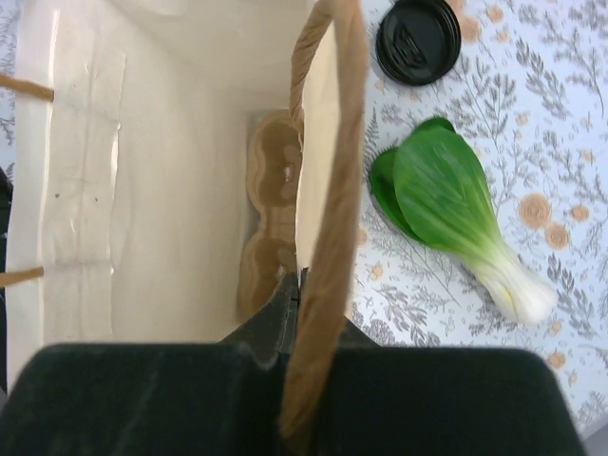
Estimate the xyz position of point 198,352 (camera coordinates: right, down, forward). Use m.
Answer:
(-0.010, 0.011, 0.034)

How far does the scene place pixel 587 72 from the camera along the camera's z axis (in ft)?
1.424

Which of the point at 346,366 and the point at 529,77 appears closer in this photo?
the point at 346,366

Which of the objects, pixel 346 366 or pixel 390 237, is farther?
pixel 390 237

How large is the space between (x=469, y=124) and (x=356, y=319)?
0.846 feet

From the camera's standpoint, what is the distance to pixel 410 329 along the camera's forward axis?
42.1 centimetres

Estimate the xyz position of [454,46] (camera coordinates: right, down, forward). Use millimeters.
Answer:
(163, -202, 401)

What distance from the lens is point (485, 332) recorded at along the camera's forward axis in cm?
42.6

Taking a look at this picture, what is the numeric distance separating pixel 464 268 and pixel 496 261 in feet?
0.181

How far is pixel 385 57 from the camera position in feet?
1.277

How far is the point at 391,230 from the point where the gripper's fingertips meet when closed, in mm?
290

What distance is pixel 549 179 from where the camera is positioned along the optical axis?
0.431 m

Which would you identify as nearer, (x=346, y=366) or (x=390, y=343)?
(x=346, y=366)

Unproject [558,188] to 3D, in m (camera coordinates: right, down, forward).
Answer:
(0.296, -0.051, 0.431)

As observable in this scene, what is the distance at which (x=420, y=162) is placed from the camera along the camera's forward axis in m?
0.355

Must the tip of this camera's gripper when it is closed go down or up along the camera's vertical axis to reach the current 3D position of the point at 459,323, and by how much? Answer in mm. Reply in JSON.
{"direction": "down", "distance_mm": 85}

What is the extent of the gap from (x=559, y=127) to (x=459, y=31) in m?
0.165

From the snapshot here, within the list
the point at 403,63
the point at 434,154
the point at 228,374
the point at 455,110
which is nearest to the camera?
the point at 228,374

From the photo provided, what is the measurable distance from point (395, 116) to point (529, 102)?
16.0 cm

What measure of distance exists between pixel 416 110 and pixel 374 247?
163 mm

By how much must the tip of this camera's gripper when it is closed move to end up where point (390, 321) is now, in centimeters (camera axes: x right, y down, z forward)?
(9.9, 8.2, 27.1)

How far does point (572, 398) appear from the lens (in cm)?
43.0

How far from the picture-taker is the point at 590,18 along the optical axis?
0.435 m

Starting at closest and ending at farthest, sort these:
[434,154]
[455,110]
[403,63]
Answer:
[434,154]
[403,63]
[455,110]

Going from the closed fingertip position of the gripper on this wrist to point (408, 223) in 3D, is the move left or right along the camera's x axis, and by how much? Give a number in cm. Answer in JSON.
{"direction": "right", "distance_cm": 10.6}

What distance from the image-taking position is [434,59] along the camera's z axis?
40.5cm

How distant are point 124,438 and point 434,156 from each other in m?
0.365
